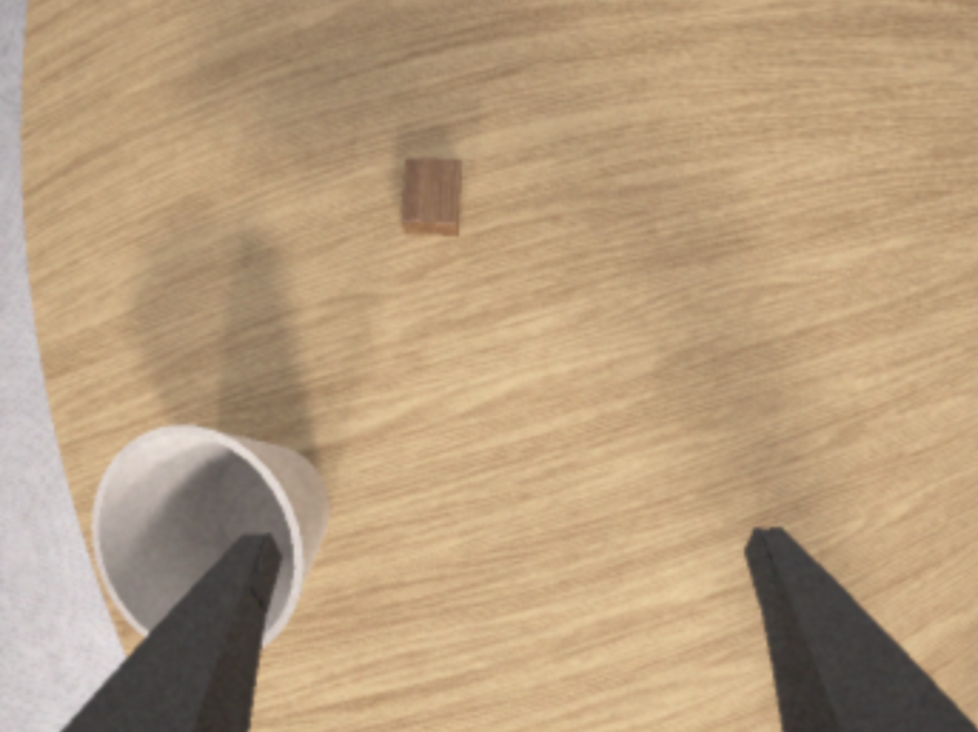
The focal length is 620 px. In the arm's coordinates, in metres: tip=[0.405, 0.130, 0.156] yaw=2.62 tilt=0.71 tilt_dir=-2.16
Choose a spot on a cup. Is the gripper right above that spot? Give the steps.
Cup: pixel (198, 514)
Going straight down, the gripper lands at: (494, 468)
Error right in the image ≈ -0.134 m
Error up in the image ≈ -0.018 m
Image right, in the arm's axes = (cos(yaw), sin(yaw)) = (cos(2.62), sin(2.62)) = (-0.867, 0.498)
Image up, in the arm's axes = (-sin(yaw), cos(yaw)) = (-0.498, -0.867)
Move = error right × image right + error up × image up = -0.134 × (-0.867, 0.498) + (-0.018) × (-0.498, -0.867) = (0.125, -0.051) m
Goal = tip + move = (0.405, 0.130) + (0.125, -0.051) = (0.530, 0.079) m
Distance to move = √(0.125² + (-0.051)²) = 0.135 m
Lined up (within 0.02 m)? 0.135 ≥ 0.02, so no
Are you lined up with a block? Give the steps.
Block: pixel (431, 197)
Going straight down, the gripper lands at: (494, 468)
Error right in the image ≈ -0.026 m
Error up in the image ≈ 0.117 m
Image right, in the arm's axes = (cos(yaw), sin(yaw)) = (cos(2.62), sin(2.62)) = (-0.867, 0.498)
Image up, in the arm's axes = (-sin(yaw), cos(yaw)) = (-0.498, -0.867)
Move = error right × image right + error up × image up = -0.026 × (-0.867, 0.498) + 0.117 × (-0.498, -0.867) = (-0.036, -0.114) m
Goal = tip + move = (0.405, 0.130) + (-0.036, -0.114) = (0.369, 0.016) m
Distance to move = √((-0.036)² + (-0.114)²) = 0.120 m
Lined up (within 0.02 m)? 0.120 ≥ 0.02, so no
